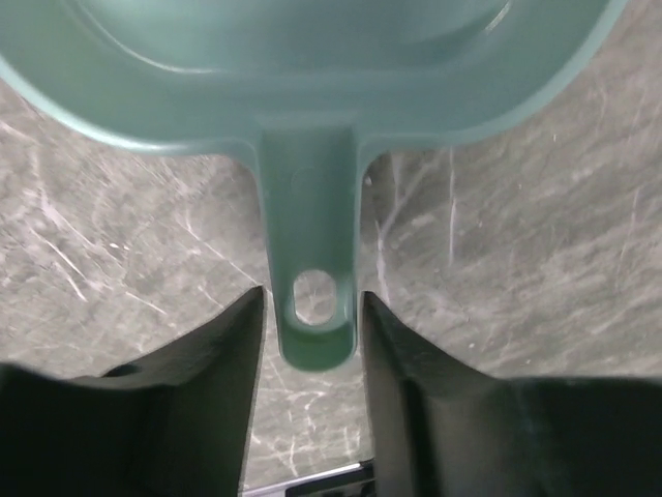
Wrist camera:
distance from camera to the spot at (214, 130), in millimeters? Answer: 100mm
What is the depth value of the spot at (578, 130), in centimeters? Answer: 13.6cm
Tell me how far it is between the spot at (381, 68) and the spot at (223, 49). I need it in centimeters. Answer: 4.3cm
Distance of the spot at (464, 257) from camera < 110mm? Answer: no
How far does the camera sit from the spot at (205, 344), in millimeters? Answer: 92mm
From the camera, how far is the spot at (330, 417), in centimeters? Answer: 27.2cm
